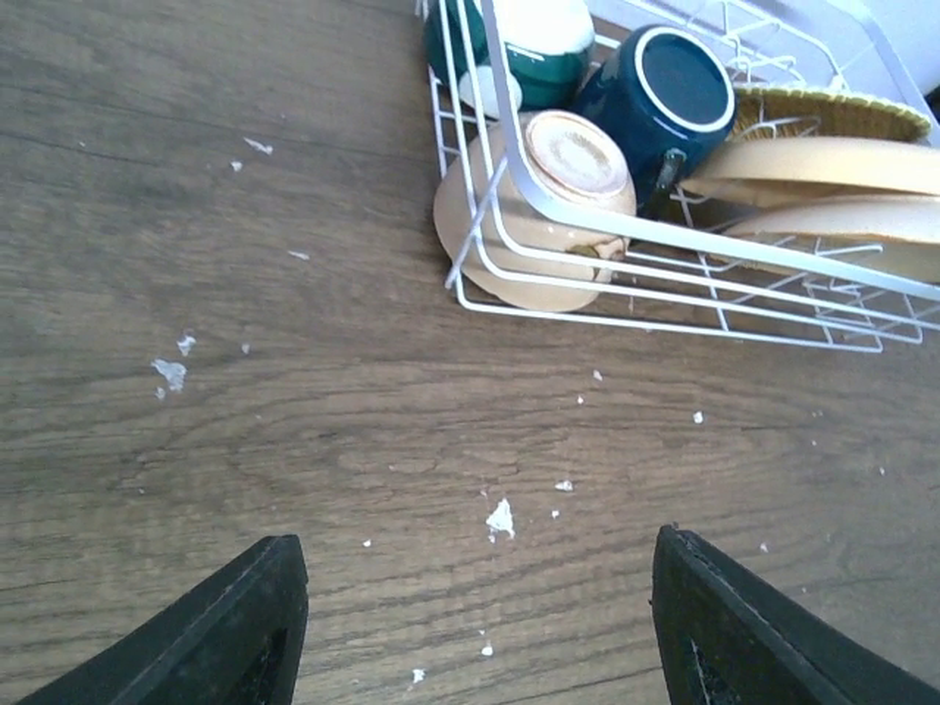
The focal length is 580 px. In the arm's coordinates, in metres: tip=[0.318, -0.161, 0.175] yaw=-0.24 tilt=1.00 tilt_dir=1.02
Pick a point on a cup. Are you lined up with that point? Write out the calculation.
Cup: at (661, 94)
Going straight down, the gripper lands at: (304, 627)
Gap right in the image ≈ 0.141 m
Gap up in the image ≈ 0.265 m
Image right, in the arm's axes = (cos(yaw), sin(yaw)) = (cos(-0.24), sin(-0.24)) = (0.971, -0.238)
Image up, in the arm's axes = (-sin(yaw), cos(yaw)) = (0.238, 0.971)
Move = gap right · image right + gap up · image up = 0.141 · (0.971, -0.238) + 0.265 · (0.238, 0.971) = (0.200, 0.224) m
New position = tip + move = (0.318, -0.161) + (0.200, 0.224) = (0.518, 0.063) m
Length of the move = √(0.200² + 0.224²) = 0.300 m
Lined up (within 0.02 m)? 0.300 ≥ 0.02, so no
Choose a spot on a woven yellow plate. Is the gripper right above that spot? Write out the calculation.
Woven yellow plate: at (846, 113)
Going straight down, the gripper lands at: (304, 627)
Gap right in the image ≈ 0.265 m
Gap up in the image ≈ 0.282 m
Image right, in the arm's axes = (cos(yaw), sin(yaw)) = (cos(-0.24), sin(-0.24)) = (0.971, -0.238)
Image up, in the arm's axes = (-sin(yaw), cos(yaw)) = (0.238, 0.971)
Move = gap right · image right + gap up · image up = 0.265 · (0.971, -0.238) + 0.282 · (0.238, 0.971) = (0.324, 0.211) m
New position = tip + move = (0.318, -0.161) + (0.324, 0.211) = (0.642, 0.050) m
Length of the move = √(0.324² + 0.211²) = 0.387 m
Lined up (within 0.02 m)? 0.387 ≥ 0.02, so no
